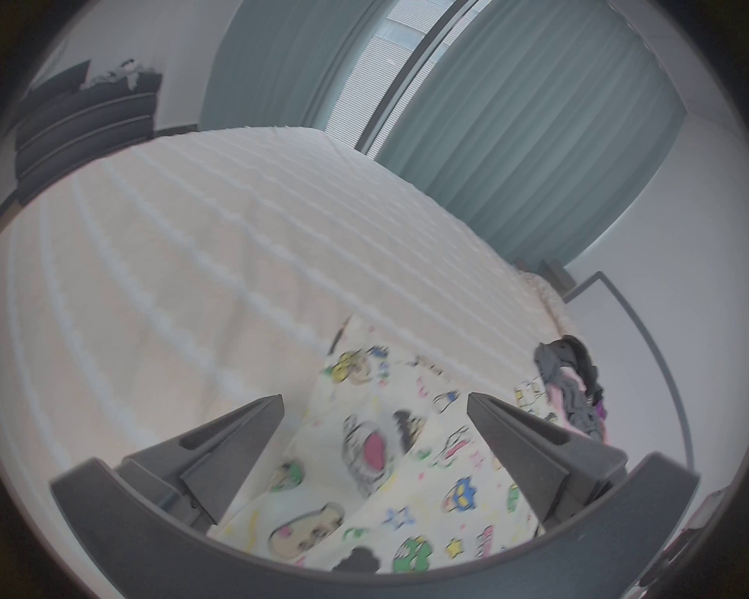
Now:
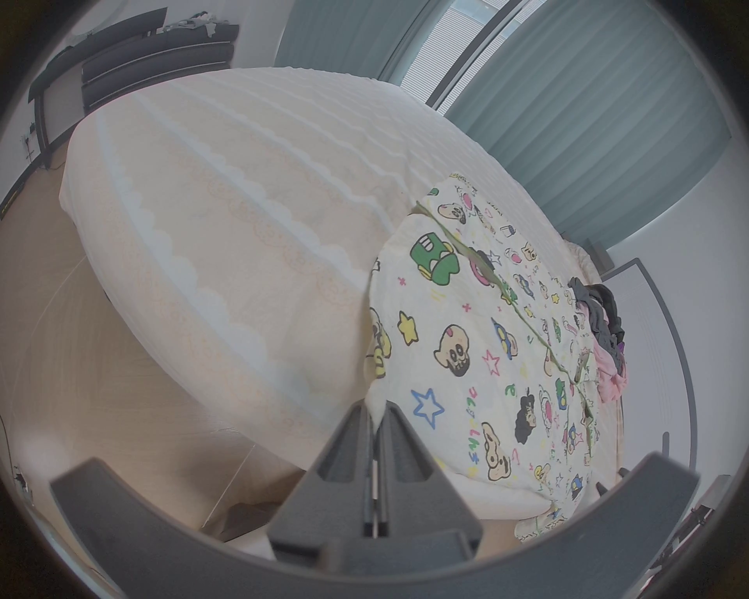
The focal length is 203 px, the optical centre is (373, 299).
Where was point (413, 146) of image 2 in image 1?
[267, 273]
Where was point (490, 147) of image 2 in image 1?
[428, 185]
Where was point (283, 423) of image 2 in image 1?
out of view
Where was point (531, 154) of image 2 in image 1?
[473, 185]
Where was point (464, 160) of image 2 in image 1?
[382, 235]
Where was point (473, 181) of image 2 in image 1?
[389, 286]
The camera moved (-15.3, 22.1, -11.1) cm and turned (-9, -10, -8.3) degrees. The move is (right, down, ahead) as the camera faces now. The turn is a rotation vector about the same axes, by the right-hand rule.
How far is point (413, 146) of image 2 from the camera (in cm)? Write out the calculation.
Match in image 1: (267, 273)
Lens distortion: too large to triangulate
Depth ≈ 33.4 cm
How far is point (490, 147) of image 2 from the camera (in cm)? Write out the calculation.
Match in image 1: (428, 185)
Lens distortion: too large to triangulate
Depth ≈ 108.4 cm
